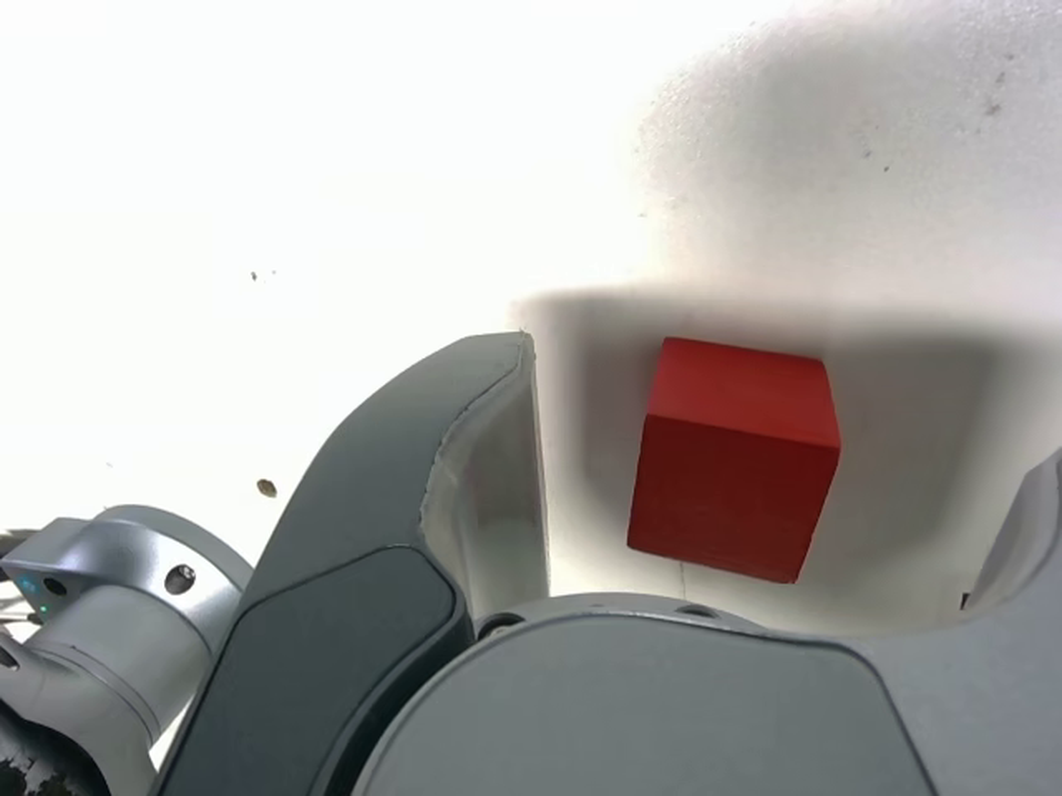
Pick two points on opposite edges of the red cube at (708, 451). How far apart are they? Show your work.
True size: about 3.8 cm
Edge pixels: (643, 437), (831, 478)
Size in pixels = sqrt((831 - 643)^2 + (478 - 437)^2) = 192 px
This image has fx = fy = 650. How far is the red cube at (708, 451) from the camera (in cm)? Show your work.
Distance = focal length * true size / size in pixels = 650 * 3.8 / 192 = 12.9 cm
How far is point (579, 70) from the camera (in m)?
0.143
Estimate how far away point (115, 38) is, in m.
0.171
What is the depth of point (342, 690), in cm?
6.1
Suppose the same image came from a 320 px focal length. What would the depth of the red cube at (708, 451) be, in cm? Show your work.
Distance = focal length * true size / size in pixels = 320 * 3.8 / 192 = 6.3 cm
